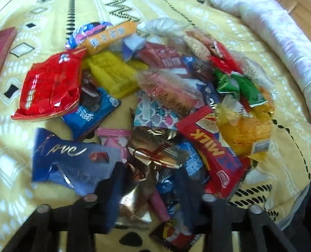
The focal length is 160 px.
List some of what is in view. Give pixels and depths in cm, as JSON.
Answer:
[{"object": "crumpled gold foil wrapper", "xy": [150, 151], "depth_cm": 12.8}, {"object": "red packet printed MILK", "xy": [213, 151], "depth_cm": 14.3}]

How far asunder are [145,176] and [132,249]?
0.06m

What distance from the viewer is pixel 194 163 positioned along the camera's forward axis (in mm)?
140

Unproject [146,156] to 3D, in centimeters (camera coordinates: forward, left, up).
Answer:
(12.5, 0.7, -2.3)

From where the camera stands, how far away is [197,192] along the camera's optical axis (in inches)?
3.25

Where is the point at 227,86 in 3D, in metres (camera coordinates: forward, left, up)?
(0.214, -0.106, 0.058)

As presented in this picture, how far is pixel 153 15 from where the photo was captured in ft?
1.21

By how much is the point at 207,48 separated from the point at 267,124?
20.3 centimetres

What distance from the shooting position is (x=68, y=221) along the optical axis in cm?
5.8

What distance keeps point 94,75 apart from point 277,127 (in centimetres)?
33.2

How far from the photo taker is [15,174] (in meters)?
0.10

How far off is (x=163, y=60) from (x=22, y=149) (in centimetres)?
23.3

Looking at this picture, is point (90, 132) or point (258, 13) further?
point (258, 13)

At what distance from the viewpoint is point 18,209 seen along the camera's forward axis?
86 millimetres

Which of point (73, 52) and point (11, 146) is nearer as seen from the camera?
point (11, 146)

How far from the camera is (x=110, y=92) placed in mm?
172

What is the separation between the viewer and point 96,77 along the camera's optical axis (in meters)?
0.18

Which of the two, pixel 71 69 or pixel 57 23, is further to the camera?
pixel 57 23
